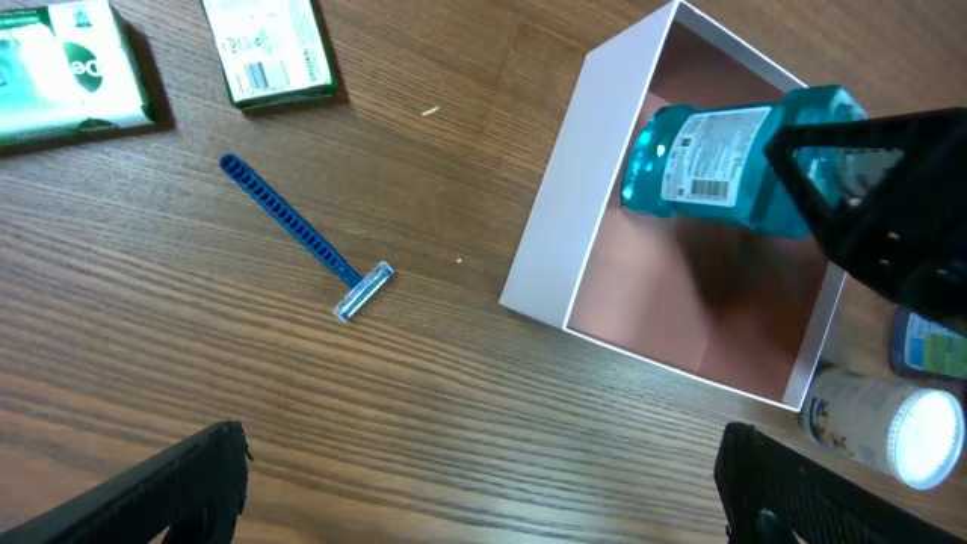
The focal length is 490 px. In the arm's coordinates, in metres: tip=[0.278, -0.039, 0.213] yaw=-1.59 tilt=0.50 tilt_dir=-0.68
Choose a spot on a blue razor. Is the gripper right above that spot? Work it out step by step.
Blue razor: at (364, 286)
Where the gripper would land: (367, 303)
Error right in the image ≈ -0.003 m
Error up in the image ≈ 0.012 m
Image right, in the arm's axes = (cos(yaw), sin(yaw)) = (cos(-1.59), sin(-1.59)) = (-0.019, -1.000)
Image up, in the arm's axes = (-sin(yaw), cos(yaw)) = (1.000, -0.019)
Move = error right · image right + error up · image up = -0.003 · (-0.019, -1.000) + 0.012 · (1.000, -0.019) = (0.012, 0.003) m
New position = tip + move = (0.278, -0.039) + (0.012, 0.003) = (0.290, -0.036) m
Length of the move = √(0.012² + 0.003²) = 0.012 m
Lined up (within 0.02 m)? 0.012 < 0.02, so yes
